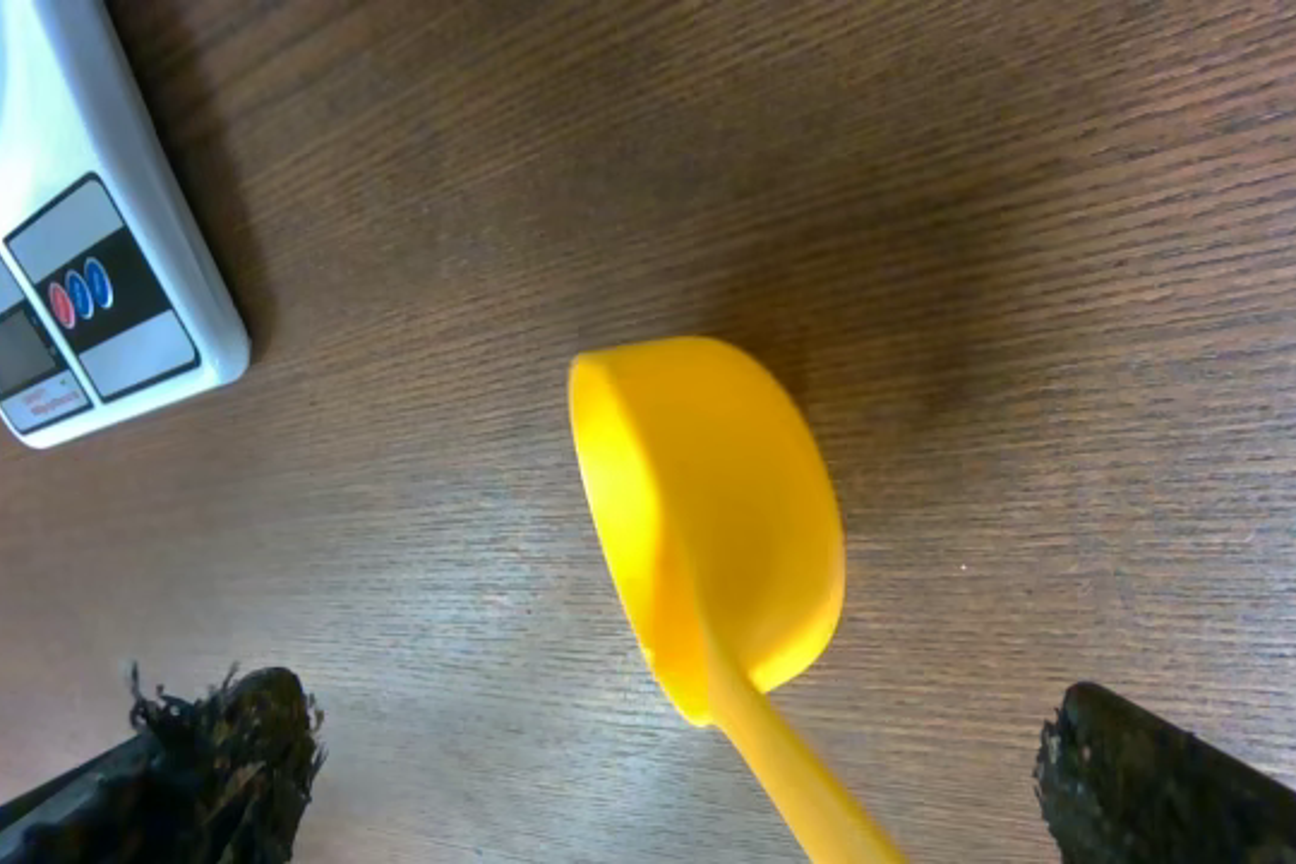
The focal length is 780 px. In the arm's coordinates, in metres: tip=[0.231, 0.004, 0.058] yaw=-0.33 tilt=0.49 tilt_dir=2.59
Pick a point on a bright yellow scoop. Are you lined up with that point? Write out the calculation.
Bright yellow scoop: at (711, 502)
Spot straight below the gripper: (765, 616)
Offset right in the picture ≈ -0.010 m
Offset up in the picture ≈ 0.017 m
Picture right, in the arm's axes = (cos(yaw), sin(yaw)) = (cos(-0.33), sin(-0.33)) = (0.946, -0.324)
Picture up, in the arm's axes = (-sin(yaw), cos(yaw)) = (0.324, 0.946)
Move = offset right × picture right + offset up × picture up = -0.010 × (0.946, -0.324) + 0.017 × (0.324, 0.946) = (-0.004, 0.019) m
New position = tip + move = (0.231, 0.004) + (-0.004, 0.019) = (0.227, 0.023) m
Distance to move = √((-0.004)² + 0.019²) = 0.019 m
Lined up (within 0.02 m)? 0.019 < 0.02, so yes
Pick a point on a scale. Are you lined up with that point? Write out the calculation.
Scale: at (82, 310)
Spot straight below the gripper: (765, 616)
Offset right in the picture ≈ -0.236 m
Offset up in the picture ≈ 0.023 m
Picture right, in the arm's axes = (cos(yaw), sin(yaw)) = (cos(-0.33), sin(-0.33)) = (0.946, -0.324)
Picture up, in the arm's axes = (-sin(yaw), cos(yaw)) = (0.324, 0.946)
Move = offset right × picture right + offset up × picture up = -0.236 × (0.946, -0.324) + 0.023 × (0.324, 0.946) = (-0.216, 0.098) m
New position = tip + move = (0.231, 0.004) + (-0.216, 0.098) = (0.015, 0.102) m
Distance to move = √((-0.216)² + 0.098²) = 0.237 m
Lined up (within 0.02 m)? 0.237 ≥ 0.02, so no
